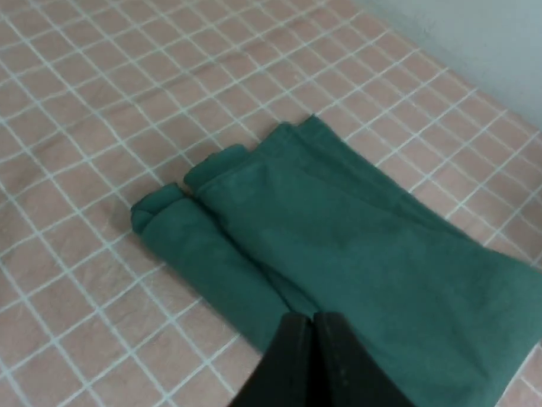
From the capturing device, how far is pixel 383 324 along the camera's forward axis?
1.425 feet

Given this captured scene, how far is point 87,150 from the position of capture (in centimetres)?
59.1

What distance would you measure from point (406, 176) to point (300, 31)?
11.24 inches

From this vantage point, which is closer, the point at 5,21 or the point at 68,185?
the point at 68,185

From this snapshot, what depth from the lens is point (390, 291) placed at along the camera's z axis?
17.96 inches

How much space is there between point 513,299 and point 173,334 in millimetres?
291

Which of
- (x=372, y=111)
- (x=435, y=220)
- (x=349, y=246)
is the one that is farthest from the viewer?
(x=372, y=111)

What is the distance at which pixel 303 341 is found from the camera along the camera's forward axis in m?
0.098

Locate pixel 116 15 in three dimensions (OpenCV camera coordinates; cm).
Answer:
(-20.9, -25.4, 74.6)

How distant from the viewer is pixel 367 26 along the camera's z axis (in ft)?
2.532

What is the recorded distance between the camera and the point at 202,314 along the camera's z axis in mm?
476

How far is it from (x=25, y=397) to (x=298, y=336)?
0.396 metres

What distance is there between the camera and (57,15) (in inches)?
28.96

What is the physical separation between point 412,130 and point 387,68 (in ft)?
0.384

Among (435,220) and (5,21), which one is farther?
(5,21)

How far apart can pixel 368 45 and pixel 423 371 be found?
479 millimetres

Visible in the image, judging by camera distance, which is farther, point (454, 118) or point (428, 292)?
point (454, 118)

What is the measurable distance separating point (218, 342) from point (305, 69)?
15.46 inches

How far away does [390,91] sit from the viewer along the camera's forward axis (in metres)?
0.686

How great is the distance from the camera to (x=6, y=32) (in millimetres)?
706

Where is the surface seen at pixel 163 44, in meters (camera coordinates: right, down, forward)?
(-0.141, -0.207, 0.714)

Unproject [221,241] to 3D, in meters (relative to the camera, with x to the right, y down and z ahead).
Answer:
(-0.045, 0.034, 0.485)

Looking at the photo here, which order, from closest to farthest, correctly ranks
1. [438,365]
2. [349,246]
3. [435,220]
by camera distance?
1. [438,365]
2. [349,246]
3. [435,220]
